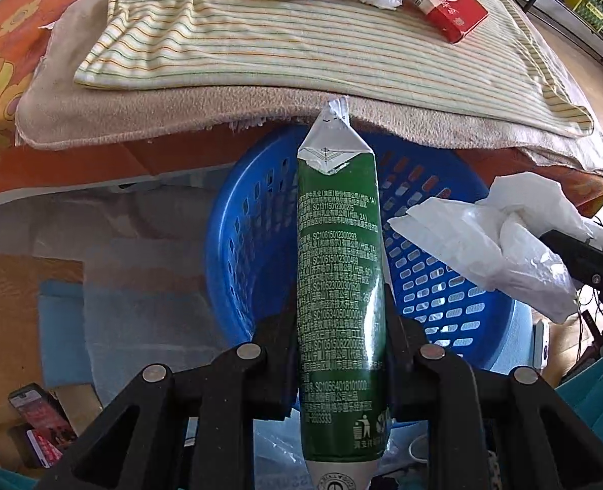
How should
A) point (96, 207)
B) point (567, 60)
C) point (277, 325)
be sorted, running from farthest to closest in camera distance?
1. point (567, 60)
2. point (96, 207)
3. point (277, 325)

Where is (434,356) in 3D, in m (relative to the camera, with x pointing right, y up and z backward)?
(0.034, -0.030, -0.073)

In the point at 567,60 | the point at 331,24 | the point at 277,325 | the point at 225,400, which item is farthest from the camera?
the point at 567,60

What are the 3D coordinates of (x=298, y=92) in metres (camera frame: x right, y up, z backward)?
(-0.003, 0.088, -0.167)

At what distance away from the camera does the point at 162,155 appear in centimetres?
26.0

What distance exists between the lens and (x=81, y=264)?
0.398m

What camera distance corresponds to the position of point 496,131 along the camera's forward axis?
0.647ft

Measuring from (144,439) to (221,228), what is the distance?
0.158m

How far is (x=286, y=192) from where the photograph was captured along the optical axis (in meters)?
0.316

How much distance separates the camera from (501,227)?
113 millimetres

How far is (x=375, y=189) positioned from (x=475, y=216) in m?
0.052

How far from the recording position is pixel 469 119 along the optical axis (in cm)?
19.7

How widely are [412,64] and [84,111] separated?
234 mm

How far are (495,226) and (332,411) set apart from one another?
0.098 meters

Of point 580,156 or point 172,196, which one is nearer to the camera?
point 580,156

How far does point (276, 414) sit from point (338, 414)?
0.062 ft

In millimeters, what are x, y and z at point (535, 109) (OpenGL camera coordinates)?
(231, 132, -225)

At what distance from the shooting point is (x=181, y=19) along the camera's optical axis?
0.540 ft

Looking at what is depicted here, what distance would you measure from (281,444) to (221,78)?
41.8 cm

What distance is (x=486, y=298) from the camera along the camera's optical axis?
243 millimetres

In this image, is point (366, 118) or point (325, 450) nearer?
point (325, 450)

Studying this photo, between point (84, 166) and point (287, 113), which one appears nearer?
point (287, 113)

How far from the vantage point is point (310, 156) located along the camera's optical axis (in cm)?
10.6
